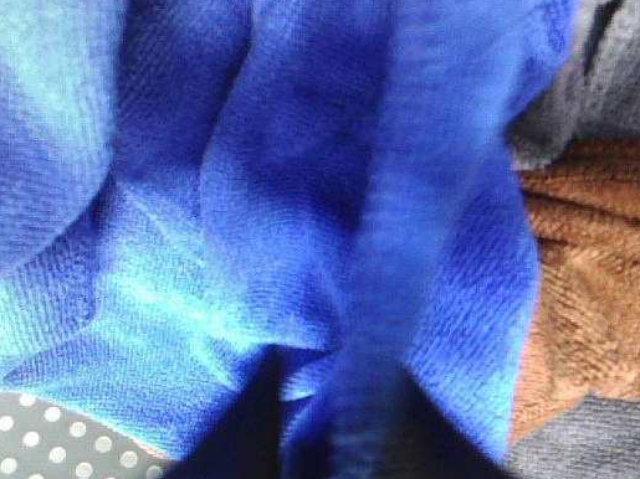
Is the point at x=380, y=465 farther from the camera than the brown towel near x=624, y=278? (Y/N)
N.

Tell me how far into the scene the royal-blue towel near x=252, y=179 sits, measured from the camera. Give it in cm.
12.8 cm.

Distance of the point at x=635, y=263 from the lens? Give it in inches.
5.3 in.

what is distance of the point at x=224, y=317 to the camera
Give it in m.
0.147 m.

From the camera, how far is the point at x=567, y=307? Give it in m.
0.136 m.

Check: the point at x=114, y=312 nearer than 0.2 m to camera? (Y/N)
Y.

